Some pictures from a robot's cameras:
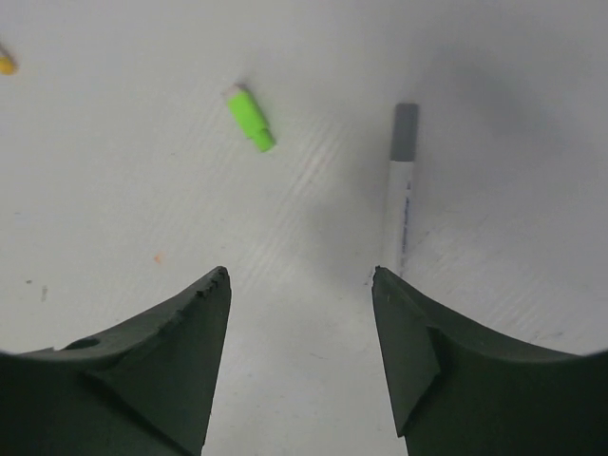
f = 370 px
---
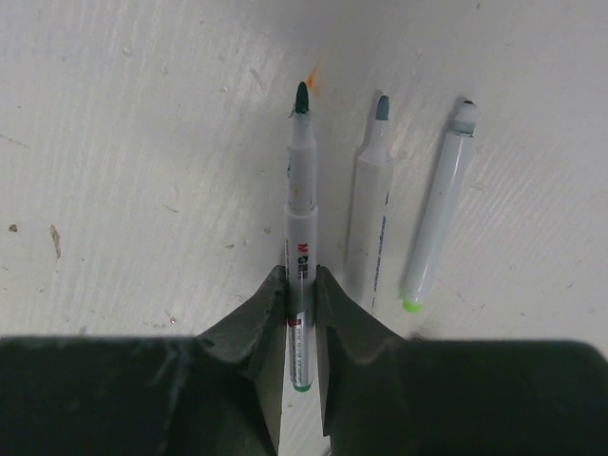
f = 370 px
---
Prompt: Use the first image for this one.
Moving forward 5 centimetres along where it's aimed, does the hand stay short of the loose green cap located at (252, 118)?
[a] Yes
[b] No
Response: a

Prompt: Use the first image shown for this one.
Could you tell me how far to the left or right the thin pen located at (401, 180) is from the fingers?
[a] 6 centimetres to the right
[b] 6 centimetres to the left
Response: a

